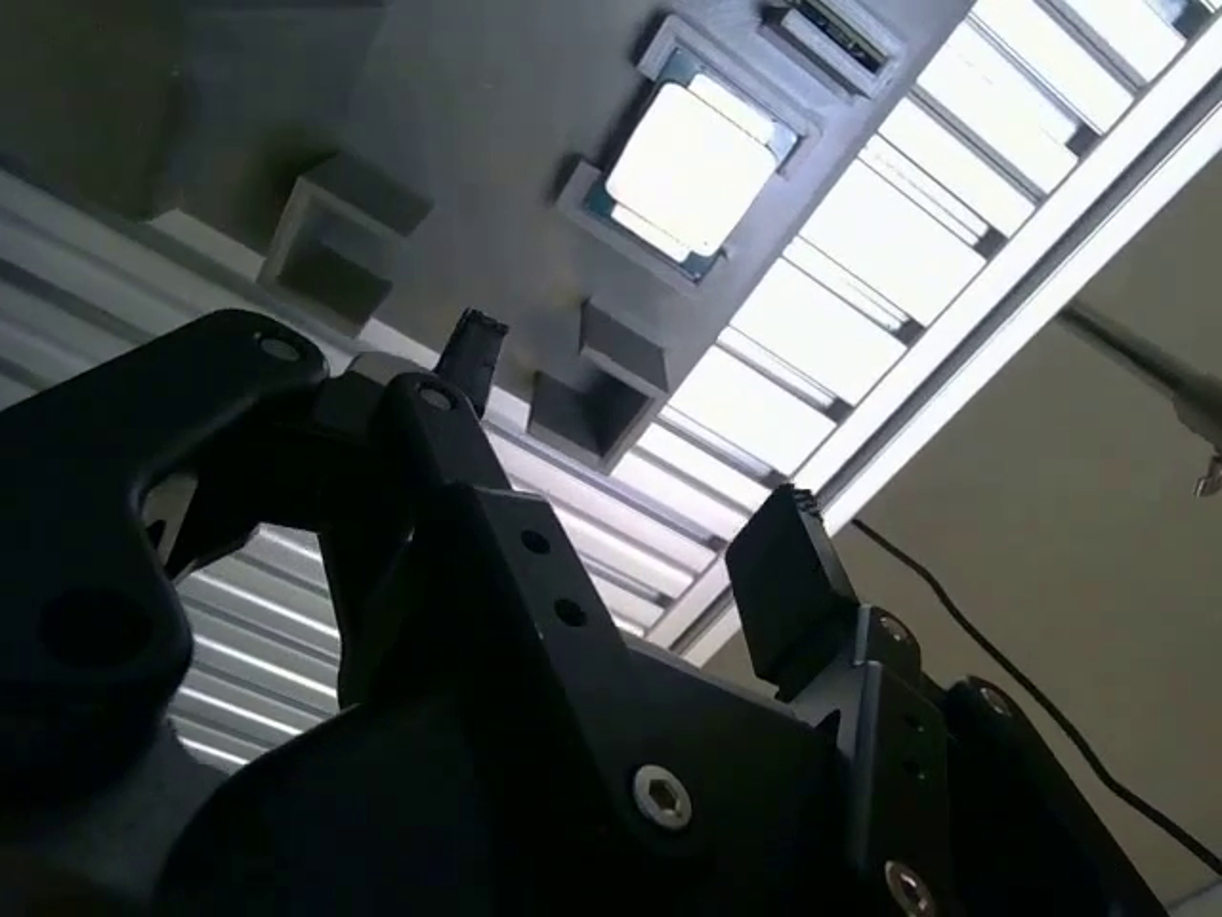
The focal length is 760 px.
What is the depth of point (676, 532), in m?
0.33
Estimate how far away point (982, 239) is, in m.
0.26
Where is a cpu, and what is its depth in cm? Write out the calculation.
Position in the image: (692, 170)
Endpoints: (635, 236), (736, 95)
Size in pixels = √((736 - 635)² + (236 - 95)²) = 173 px
Real size ≈ 5.1 cm
Distance from the camera = focal length × real size / size in pixels = 760 × 5.1 / 173 = 22.4 cm
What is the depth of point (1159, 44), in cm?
23.3
